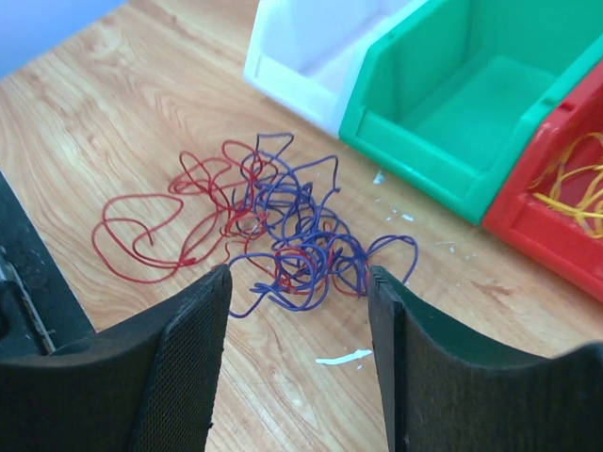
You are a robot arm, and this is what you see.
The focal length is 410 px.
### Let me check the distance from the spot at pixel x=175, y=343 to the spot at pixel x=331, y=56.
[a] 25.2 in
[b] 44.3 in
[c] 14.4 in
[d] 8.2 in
c

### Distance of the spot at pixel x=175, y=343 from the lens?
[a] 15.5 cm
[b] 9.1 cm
b

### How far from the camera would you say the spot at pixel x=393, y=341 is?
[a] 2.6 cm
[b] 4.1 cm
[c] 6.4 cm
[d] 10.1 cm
d

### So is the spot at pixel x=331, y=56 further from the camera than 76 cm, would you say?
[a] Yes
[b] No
b

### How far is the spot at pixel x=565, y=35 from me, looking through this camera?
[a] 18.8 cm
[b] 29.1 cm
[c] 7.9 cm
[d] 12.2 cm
b

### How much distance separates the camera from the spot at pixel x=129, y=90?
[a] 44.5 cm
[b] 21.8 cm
a

